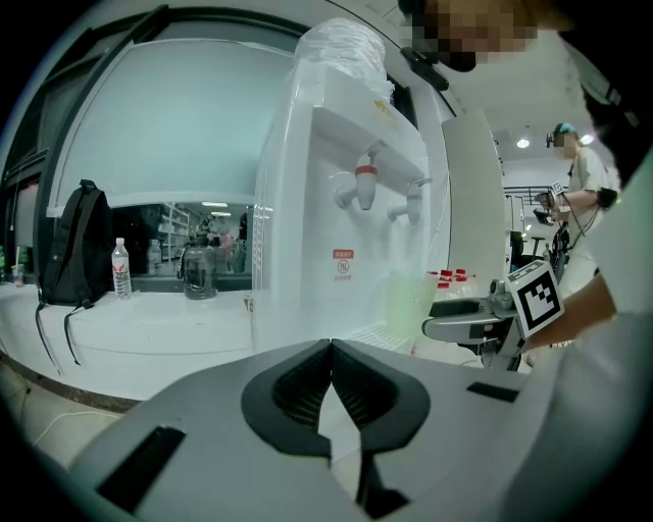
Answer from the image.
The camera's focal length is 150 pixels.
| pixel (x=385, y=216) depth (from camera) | 24.2 centimeters |
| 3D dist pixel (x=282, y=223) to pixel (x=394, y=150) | 20.4 centimeters |
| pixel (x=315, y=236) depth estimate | 17.9 centimeters |
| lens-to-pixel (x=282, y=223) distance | 12.4 centimeters |
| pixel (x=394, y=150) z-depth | 19.1 centimeters |
